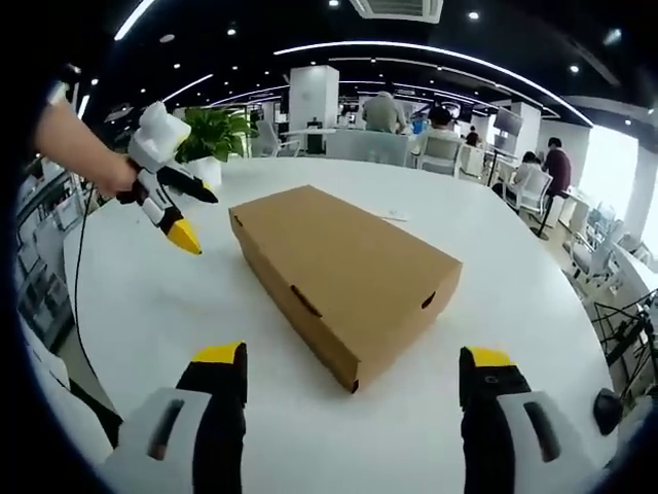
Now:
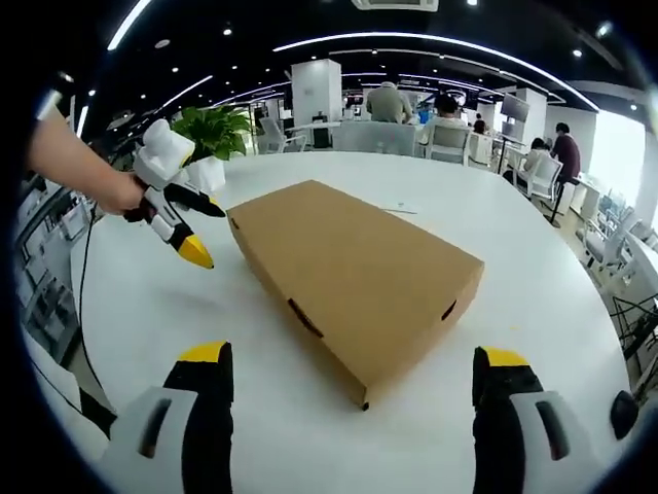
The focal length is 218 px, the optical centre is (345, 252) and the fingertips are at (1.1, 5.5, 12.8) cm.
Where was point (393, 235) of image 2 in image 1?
[383, 235]
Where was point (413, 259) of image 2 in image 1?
[400, 257]
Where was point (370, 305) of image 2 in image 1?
[362, 292]
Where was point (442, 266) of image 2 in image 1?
[425, 263]
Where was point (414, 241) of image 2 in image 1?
[402, 241]
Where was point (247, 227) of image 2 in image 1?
[250, 225]
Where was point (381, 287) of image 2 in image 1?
[372, 278]
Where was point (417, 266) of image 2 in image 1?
[404, 262]
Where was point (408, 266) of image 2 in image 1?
[396, 261]
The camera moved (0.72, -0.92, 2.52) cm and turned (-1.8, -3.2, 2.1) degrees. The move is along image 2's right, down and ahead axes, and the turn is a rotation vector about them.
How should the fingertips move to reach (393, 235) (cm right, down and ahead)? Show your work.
Same point in image 1: (383, 235)
Lens distortion: small
Without the rotation = (383, 235) rotated by (1.8, 3.2, -2.1) degrees = (395, 226)
Shift in y = 226 − 235 = -9 px, too small to triangulate
Estimated depth ≈ 20.8 cm
Right of the camera = (x − centre x) × depth ÷ focal length = (393 − 345) × 20.8 ÷ 218 = 4.6 cm
Down from the camera = (y − centre y) × depth ÷ focal length = (235 − 252) × 20.8 ÷ 218 = -1.6 cm
Offset = (right, down, depth) − fingertips = (4.6, -1.6, 20.8) − (1.1, 5.5, 12.8) = (3.5, -7.1, 8.0) cm
Between the fingers? no
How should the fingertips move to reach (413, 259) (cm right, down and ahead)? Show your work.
Same point in image 1: (400, 257)
Lens distortion: too large to triangulate
Estimated depth ≈ 17.8 cm
Right of the camera ≈ 5.8 cm
Down from the camera ≈ 0.7 cm
Offset = (right, down, depth) − fingertips = (5.8, 0.7, 17.8) − (1.1, 5.5, 12.8) = (4.7, -4.8, 5.0) cm
Between the fingers? no
